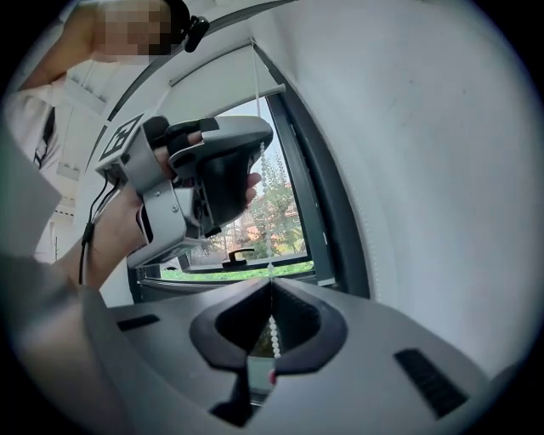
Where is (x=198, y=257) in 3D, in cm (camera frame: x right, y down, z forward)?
(-37.3, 21.8, 57.9)

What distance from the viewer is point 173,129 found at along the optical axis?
0.285ft

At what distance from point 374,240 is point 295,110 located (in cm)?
32.9

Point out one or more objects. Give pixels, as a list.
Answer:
- white blind (225,72)

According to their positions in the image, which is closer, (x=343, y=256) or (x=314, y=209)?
(x=343, y=256)

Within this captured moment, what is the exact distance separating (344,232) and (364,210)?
0.159 ft

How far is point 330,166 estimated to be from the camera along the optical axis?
0.216 metres

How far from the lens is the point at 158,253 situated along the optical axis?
0.253 ft

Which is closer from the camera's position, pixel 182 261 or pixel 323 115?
pixel 323 115

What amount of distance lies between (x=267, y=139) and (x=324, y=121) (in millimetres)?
155

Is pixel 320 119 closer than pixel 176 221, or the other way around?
pixel 176 221

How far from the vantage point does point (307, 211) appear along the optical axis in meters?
0.246

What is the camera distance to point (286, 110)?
31.4cm

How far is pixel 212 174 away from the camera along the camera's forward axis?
123mm

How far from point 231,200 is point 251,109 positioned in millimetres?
590

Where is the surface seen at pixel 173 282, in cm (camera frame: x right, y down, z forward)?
(-30.3, 20.9, 31.1)

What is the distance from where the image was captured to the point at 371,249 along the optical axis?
0.498ft

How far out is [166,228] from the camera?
0.081 meters
